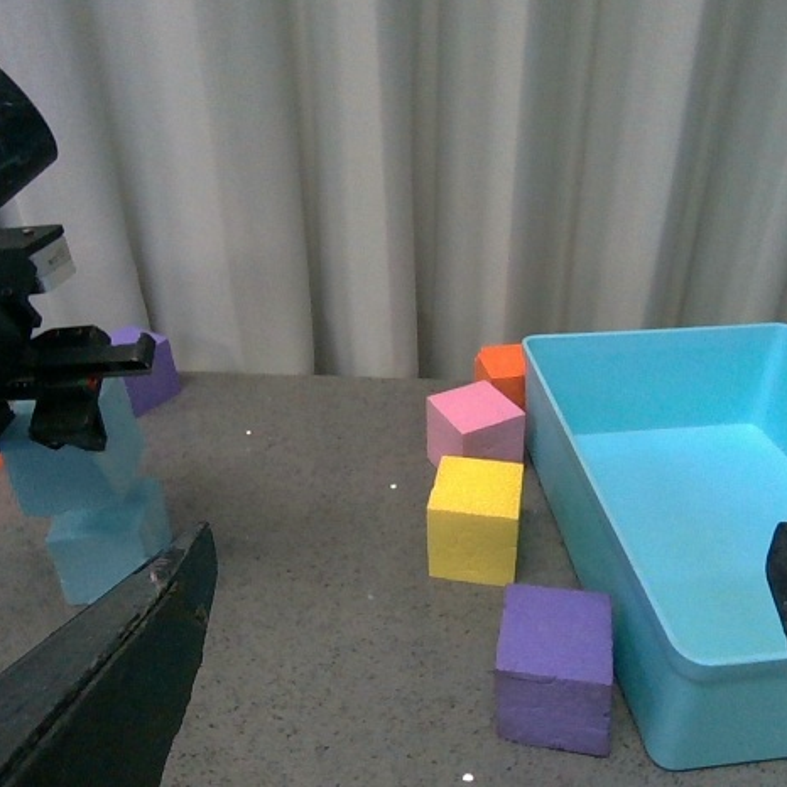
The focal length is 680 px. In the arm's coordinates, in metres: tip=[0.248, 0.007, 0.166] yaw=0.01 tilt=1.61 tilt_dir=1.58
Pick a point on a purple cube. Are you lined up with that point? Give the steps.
Purple cube: at (554, 644)
Spot straight below the gripper: below the picture
Offset right in the picture ≈ 0.054 m
Offset up in the picture ≈ 0.164 m
Picture right, in the arm's axes = (cos(yaw), sin(yaw)) = (cos(0.01), sin(0.01)) = (1.000, 0.010)
Picture up, in the arm's axes = (-sin(yaw), cos(yaw)) = (-0.010, 1.000)
Move = offset right × picture right + offset up × picture up = 0.054 × (1.000, 0.010) + 0.164 × (-0.010, 1.000) = (0.052, 0.165) m
Goal = tip + move = (0.248, 0.007) + (0.052, 0.165) = (0.300, 0.172) m
Length of the move = √(0.052² + 0.165²) = 0.173 m
Lined up (within 0.02 m)? 0.173 ≥ 0.02, so no
